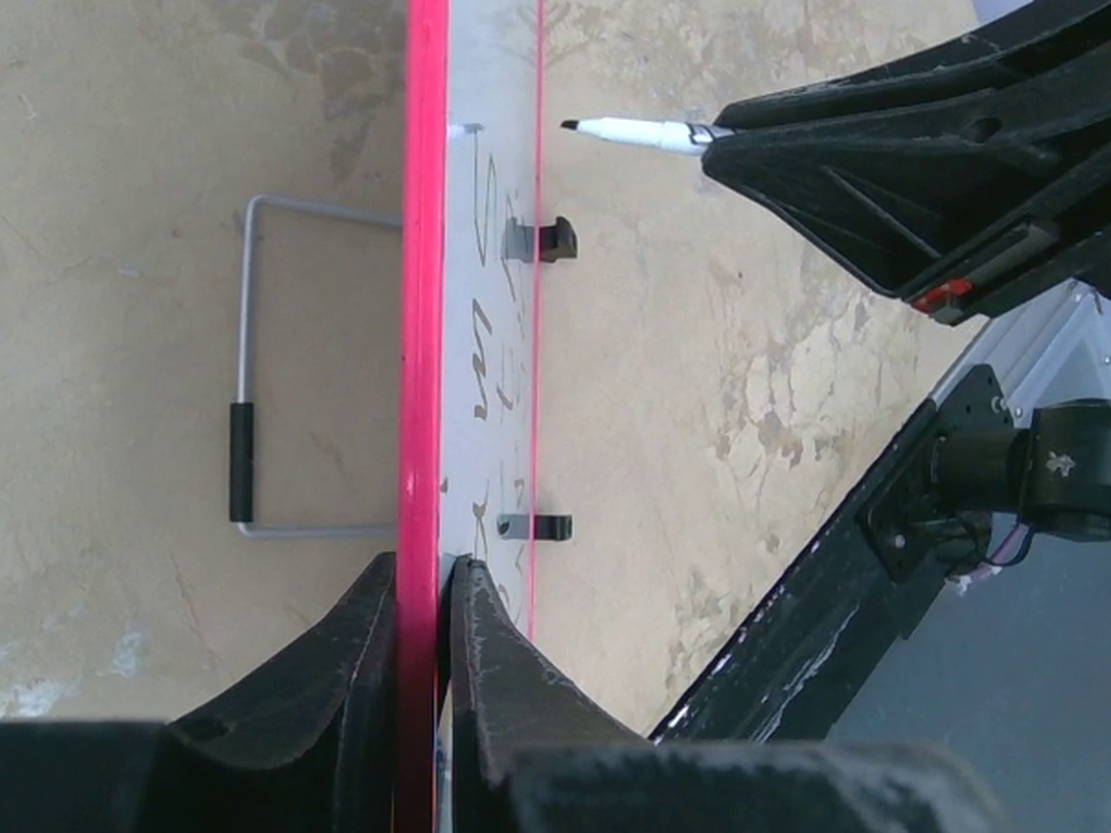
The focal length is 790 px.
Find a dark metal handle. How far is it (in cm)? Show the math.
Position in the image: (240, 416)
Edge pixels: (240, 403), (240, 521)
Apparent size = 521 − 403 = 118 px
True size ≈ 5.3 cm
Depth = focal length × true size / apparent size = 790 × 5.3 / 118 = 35.5 cm
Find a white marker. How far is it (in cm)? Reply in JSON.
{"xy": [679, 136], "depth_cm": 26.3}
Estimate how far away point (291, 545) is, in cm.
36.8
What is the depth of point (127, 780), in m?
0.033
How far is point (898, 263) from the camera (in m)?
0.258
